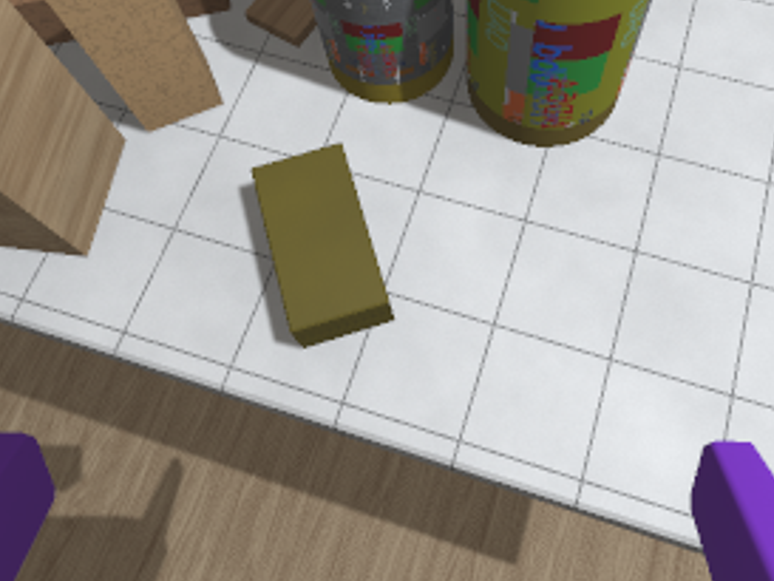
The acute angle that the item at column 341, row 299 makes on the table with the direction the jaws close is 72 degrees.
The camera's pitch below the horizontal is 71 degrees.
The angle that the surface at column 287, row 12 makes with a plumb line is 89 degrees.
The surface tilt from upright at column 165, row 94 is 0 degrees.
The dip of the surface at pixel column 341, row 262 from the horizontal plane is 0 degrees.
